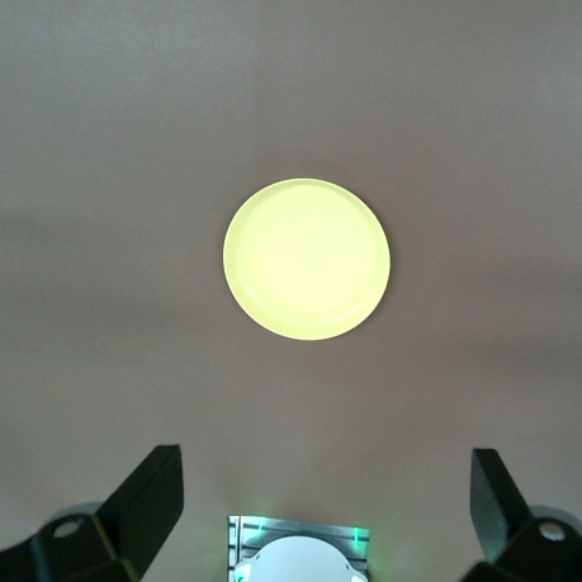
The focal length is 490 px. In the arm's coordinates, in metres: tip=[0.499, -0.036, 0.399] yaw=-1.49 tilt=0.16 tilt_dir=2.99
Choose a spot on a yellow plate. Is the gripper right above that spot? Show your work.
Yellow plate: at (306, 251)
Where the gripper would land: (364, 238)
Error right in the image ~ -0.066 m
Error up in the image ~ -0.015 m
Image right, in the arm's axes = (cos(yaw), sin(yaw)) = (cos(-1.49), sin(-1.49)) = (0.081, -0.997)
Image up, in the arm's axes = (-sin(yaw), cos(yaw)) = (0.997, 0.081)
Move = error right * image right + error up * image up = -0.066 * (0.081, -0.997) + (-0.015) * (0.997, 0.081) = (-0.020, 0.065) m
New position = tip + move = (0.499, -0.036) + (-0.020, 0.065) = (0.479, 0.029) m
Length of the move = sqrt((-0.020)**2 + 0.065**2) = 0.068 m
Lined up (within 0.02 m)? 0.068 >= 0.02, so no
